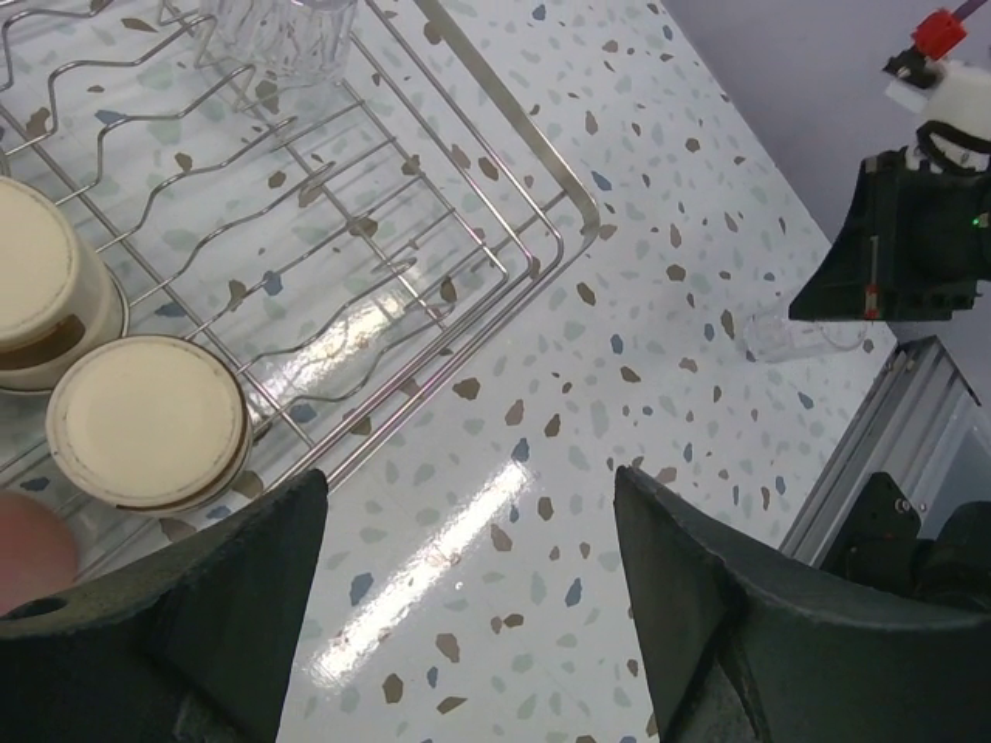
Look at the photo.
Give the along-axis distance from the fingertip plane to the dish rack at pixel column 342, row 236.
~0.247 metres

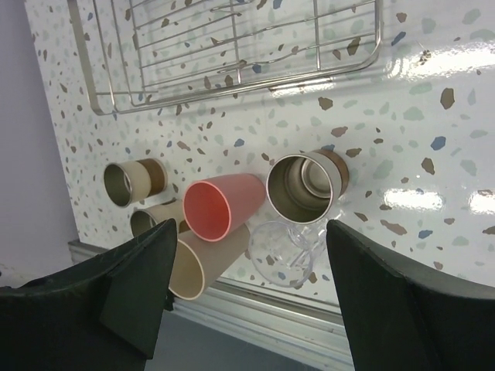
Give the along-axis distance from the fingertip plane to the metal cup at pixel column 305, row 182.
~0.189 metres

